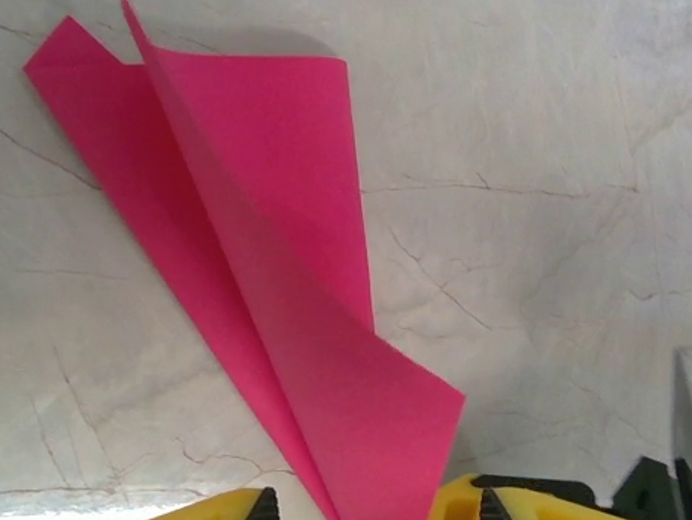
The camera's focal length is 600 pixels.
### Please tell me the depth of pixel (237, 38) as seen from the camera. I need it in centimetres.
About 15cm from the camera.

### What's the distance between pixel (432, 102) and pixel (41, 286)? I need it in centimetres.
12cm or so.

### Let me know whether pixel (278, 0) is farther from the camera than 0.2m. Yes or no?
no

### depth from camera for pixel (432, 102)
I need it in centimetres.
It's about 19cm away.

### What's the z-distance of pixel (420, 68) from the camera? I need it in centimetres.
I'd estimate 19cm.

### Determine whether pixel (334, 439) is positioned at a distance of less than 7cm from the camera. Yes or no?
no

